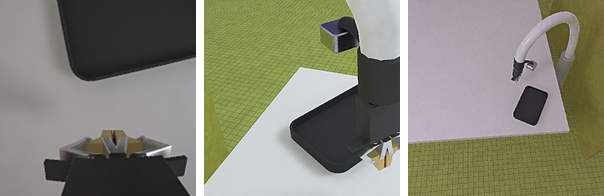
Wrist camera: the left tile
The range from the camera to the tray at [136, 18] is 19.9 centimetres.
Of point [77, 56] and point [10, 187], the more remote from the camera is point [10, 187].
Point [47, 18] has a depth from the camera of 19.9 centimetres.
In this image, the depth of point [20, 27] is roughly 20.0 centimetres.
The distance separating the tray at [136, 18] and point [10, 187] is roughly 32.3 centimetres.
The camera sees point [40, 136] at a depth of 22.5 centimetres.
